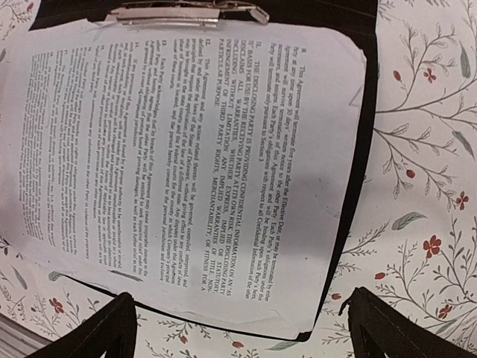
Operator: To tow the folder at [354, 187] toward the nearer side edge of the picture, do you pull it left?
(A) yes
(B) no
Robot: (B)
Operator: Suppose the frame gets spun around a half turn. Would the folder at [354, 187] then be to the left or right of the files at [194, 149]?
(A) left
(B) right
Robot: (A)
